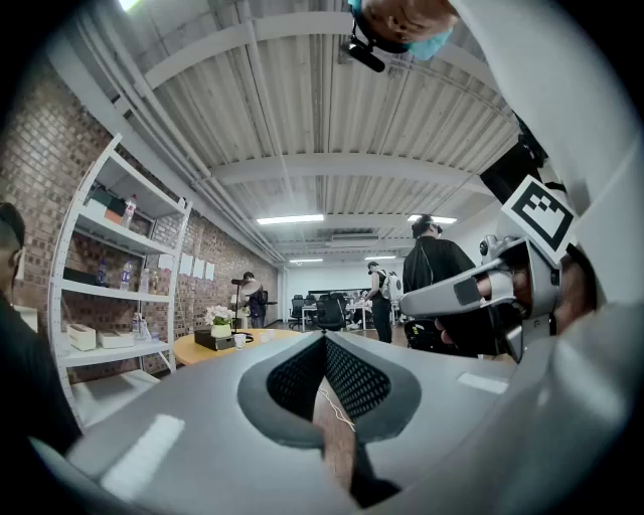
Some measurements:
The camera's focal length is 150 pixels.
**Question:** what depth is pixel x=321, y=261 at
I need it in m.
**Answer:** I'd say 5.33 metres.

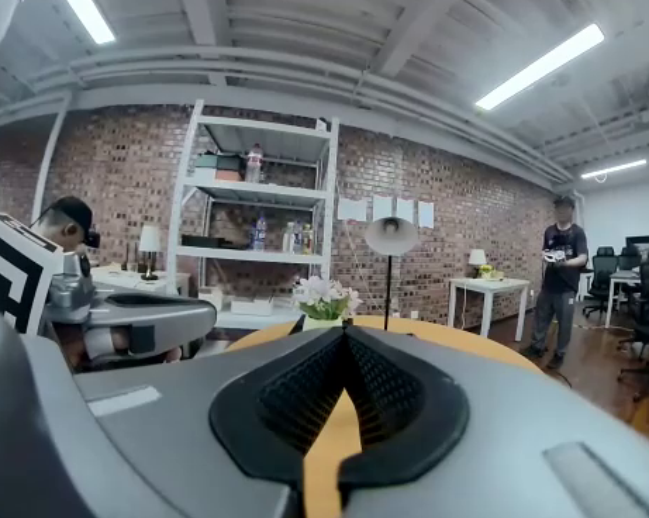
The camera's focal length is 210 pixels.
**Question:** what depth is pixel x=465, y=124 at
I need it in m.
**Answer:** I'd say 1.76 metres.

